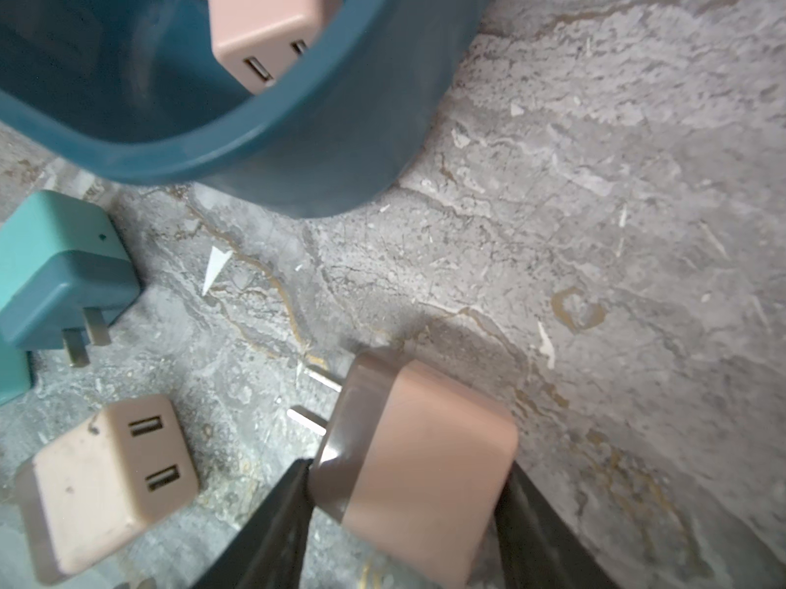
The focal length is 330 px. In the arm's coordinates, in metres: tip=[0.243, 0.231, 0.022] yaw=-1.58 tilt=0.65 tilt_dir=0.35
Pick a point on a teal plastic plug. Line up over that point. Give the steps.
Teal plastic plug: at (59, 266)
Spot straight below the gripper: (411, 479)
Error right in the picture ≈ -0.127 m
Error up in the picture ≈ 0.060 m
Picture right, in the arm's axes = (cos(yaw), sin(yaw)) = (cos(-1.58), sin(-1.58)) = (-0.009, -1.000)
Picture up, in the arm's axes = (-sin(yaw), cos(yaw)) = (1.000, -0.009)
Move = error right * picture right + error up * picture up = -0.127 * (-0.009, -1.000) + 0.060 * (1.000, -0.009) = (0.061, 0.126) m
Goal = tip + move = (0.243, 0.231) + (0.061, 0.126) = (0.304, 0.357) m
Distance to move = sqrt(0.061^2 + 0.126^2) = 0.140 m
Lined up to begin with (within 0.02 m)? 0.140 >= 0.02, so no
